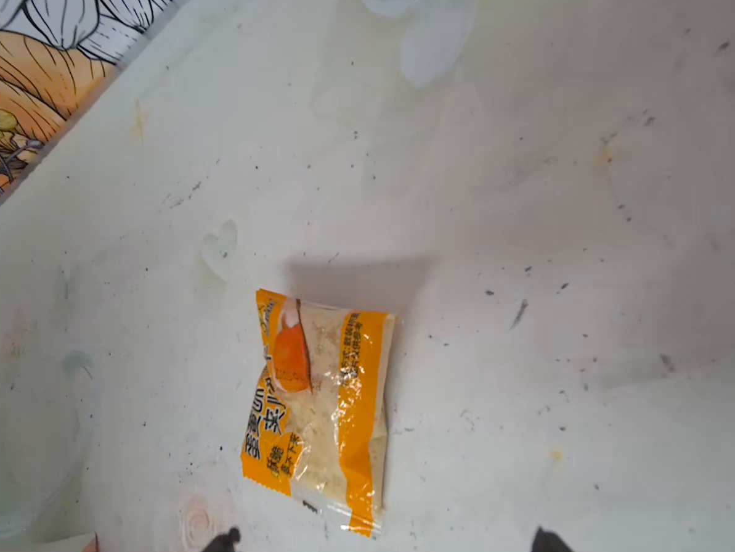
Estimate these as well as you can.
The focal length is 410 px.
> What is the depth value of pixel (511, 64)? Tell me briefly.
6.9 inches from the camera.
> Let me know the depth of pixel (612, 206). Tell me briefly.
The depth is 5.8 inches.
> Compute the depth of pixel (309, 209) in camera coordinates. Tell me briefly.
8.8 inches.
> Guess how far pixel (443, 24) is from the lens. Tell me briefly.
I'd say 7.7 inches.
> Assess if pixel (324, 269) is at a larger distance from the camera than pixel (414, 536). Write 1 for yes and 0 for no.
1
> At what distance from the camera does pixel (450, 34) appear? Tell me briefly.
It's roughly 7.6 inches from the lens.
